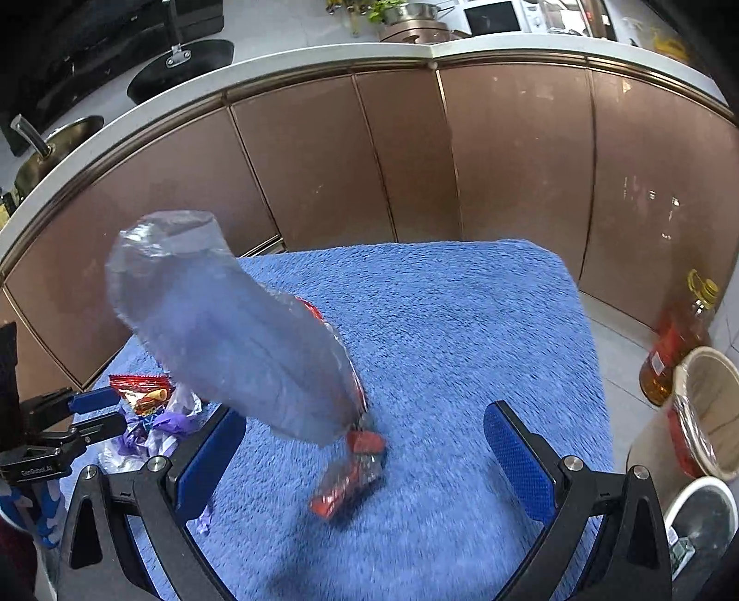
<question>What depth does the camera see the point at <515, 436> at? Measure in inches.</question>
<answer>3.2in</answer>
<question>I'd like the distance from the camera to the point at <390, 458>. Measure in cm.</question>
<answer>14.8cm</answer>
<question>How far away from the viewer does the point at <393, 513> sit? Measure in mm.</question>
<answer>123mm</answer>
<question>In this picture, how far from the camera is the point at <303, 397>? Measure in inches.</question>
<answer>4.2in</answer>
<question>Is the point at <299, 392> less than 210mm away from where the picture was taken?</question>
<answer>yes</answer>
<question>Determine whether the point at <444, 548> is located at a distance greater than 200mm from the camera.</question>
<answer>no</answer>
